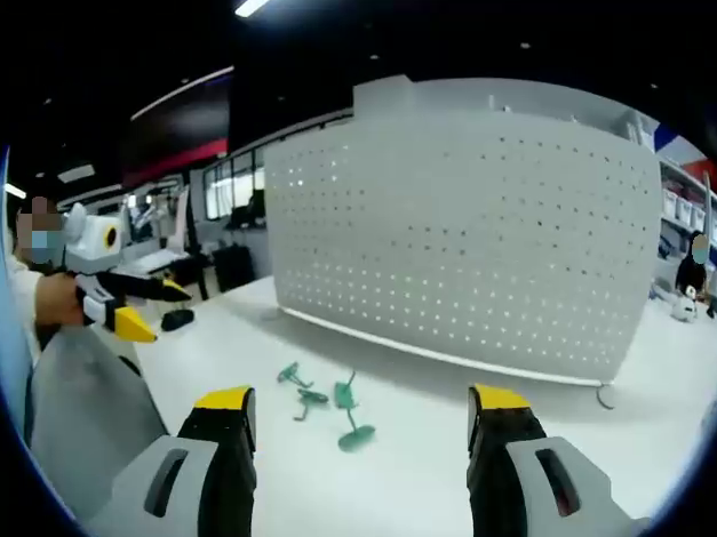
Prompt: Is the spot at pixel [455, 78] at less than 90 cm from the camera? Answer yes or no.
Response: No

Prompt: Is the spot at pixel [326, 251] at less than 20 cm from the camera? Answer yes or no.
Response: No

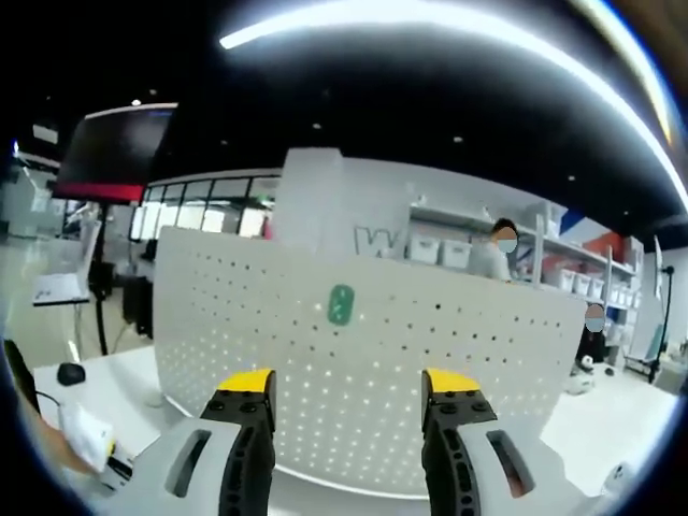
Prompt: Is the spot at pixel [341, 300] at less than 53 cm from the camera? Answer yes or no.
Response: Yes

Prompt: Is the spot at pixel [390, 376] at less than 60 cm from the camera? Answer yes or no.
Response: Yes

